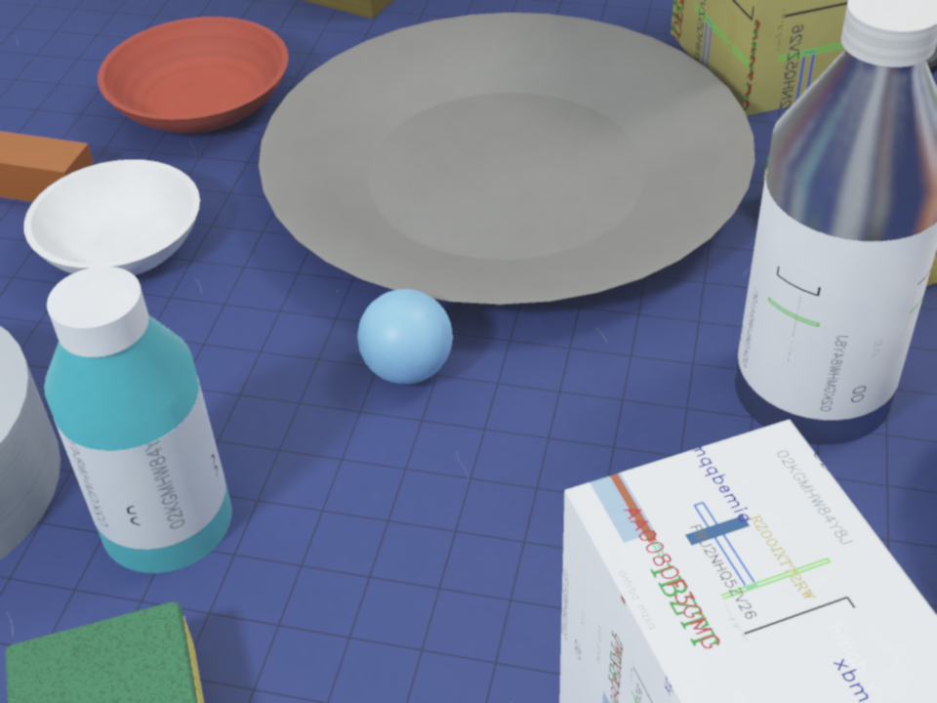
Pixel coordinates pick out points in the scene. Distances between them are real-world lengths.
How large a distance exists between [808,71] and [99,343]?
42.1cm

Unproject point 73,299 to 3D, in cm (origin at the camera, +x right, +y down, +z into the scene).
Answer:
(-12.9, -1.7, 41.7)

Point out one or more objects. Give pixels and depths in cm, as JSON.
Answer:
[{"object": "bottle", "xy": [845, 231], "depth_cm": 43.9}]

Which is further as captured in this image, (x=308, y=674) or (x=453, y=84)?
(x=453, y=84)

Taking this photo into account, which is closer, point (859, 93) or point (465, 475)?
point (859, 93)

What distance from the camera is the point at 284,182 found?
62.0cm

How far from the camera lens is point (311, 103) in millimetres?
670

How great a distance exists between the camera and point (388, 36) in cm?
70.7

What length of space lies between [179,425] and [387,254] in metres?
0.178

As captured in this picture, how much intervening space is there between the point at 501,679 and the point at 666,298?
0.686 feet

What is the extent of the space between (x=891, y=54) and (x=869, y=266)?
7.6 centimetres

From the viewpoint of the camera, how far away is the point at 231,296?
59.2 centimetres

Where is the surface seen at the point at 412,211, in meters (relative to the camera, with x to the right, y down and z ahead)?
(-0.027, -0.069, 0.625)

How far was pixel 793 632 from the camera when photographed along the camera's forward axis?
0.882 ft

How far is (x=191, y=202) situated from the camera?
1.996 ft

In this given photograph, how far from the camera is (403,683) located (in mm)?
443

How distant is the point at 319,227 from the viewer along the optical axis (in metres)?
0.598

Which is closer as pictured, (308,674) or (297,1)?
(308,674)
